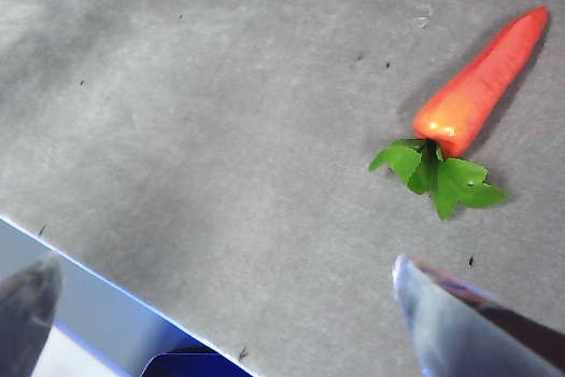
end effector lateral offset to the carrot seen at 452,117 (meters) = 0.146 to the right
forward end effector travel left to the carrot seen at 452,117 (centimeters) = 19.9
